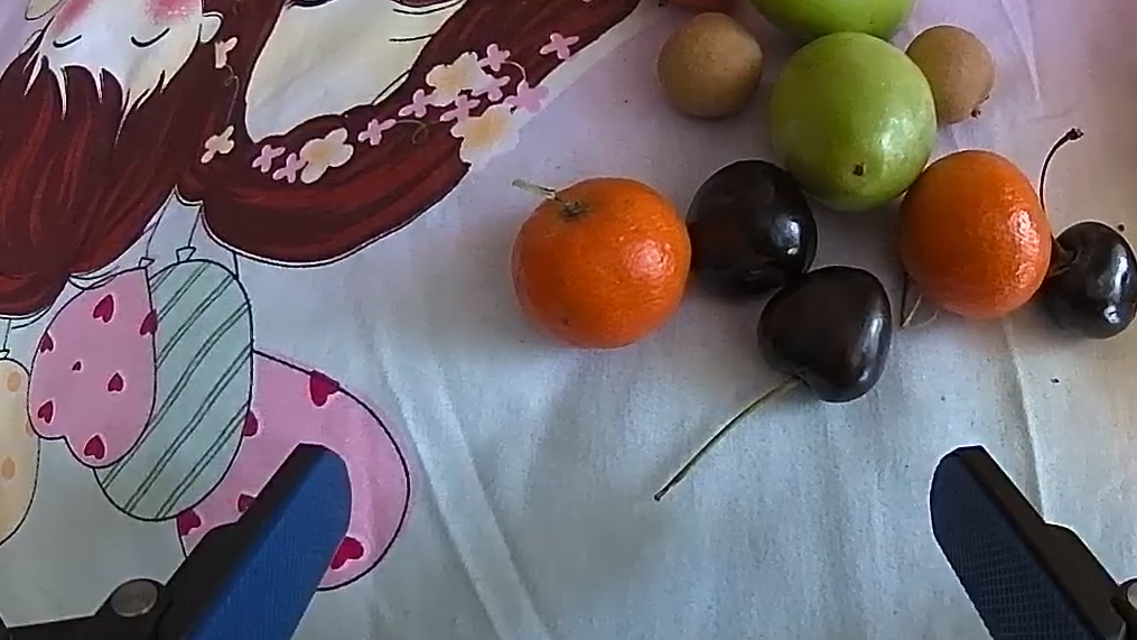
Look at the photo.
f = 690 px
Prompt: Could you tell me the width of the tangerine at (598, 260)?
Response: About 0.036 metres.

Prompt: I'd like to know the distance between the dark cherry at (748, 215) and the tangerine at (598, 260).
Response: About 0.034 metres.

